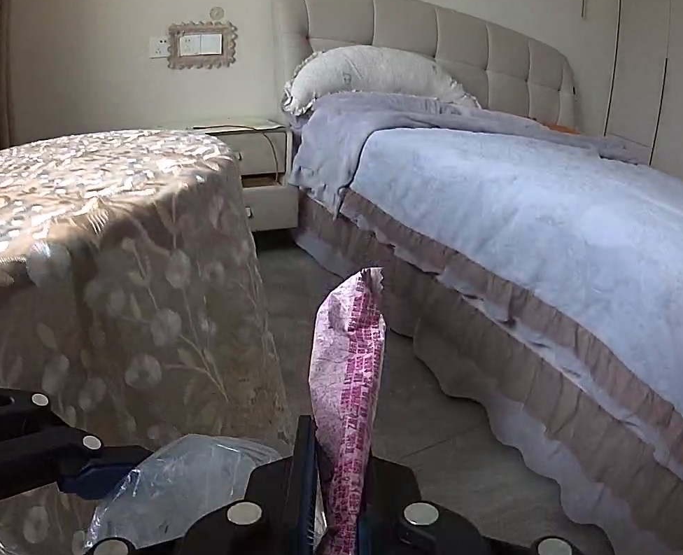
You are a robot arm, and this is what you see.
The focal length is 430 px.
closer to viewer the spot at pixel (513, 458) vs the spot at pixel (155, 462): the spot at pixel (155, 462)
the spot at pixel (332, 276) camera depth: 137cm
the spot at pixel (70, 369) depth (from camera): 20cm
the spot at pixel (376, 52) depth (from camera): 154cm
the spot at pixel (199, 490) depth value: 12cm
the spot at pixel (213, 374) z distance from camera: 29cm
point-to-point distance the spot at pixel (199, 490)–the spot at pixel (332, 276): 125cm
